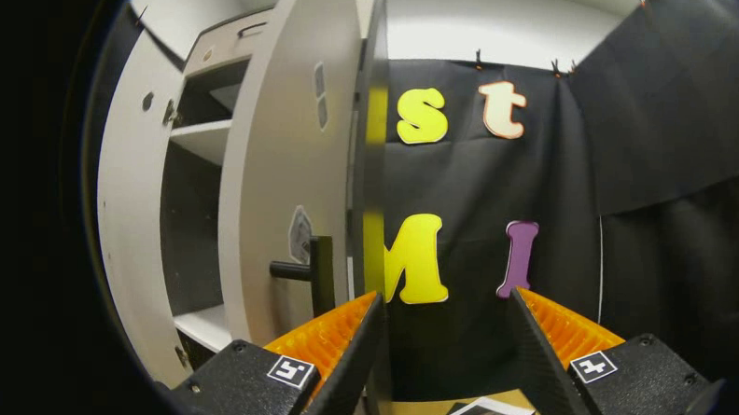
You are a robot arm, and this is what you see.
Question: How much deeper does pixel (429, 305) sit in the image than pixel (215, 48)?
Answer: The front-to-back separation from pixel (215, 48) back to pixel (429, 305) is 0.348 m.

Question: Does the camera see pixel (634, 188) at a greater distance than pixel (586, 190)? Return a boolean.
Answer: False

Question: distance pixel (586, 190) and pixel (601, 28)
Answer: As the crow flies, pixel (586, 190) to pixel (601, 28) is 1.287 m.

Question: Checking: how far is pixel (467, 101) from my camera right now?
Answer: Pixel (467, 101) sits 0.939 m from the camera.

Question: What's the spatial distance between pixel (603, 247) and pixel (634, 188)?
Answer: In the real scene, pixel (603, 247) and pixel (634, 188) are separated by 0.298 m, point to point.

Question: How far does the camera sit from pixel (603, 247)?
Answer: The depth of pixel (603, 247) is 0.811 m.

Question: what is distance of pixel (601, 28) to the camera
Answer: The camera is separated from pixel (601, 28) by 1.011 m.

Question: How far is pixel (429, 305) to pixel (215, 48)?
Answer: The segment joining pixel (429, 305) and pixel (215, 48) has a length of 0.972 m.

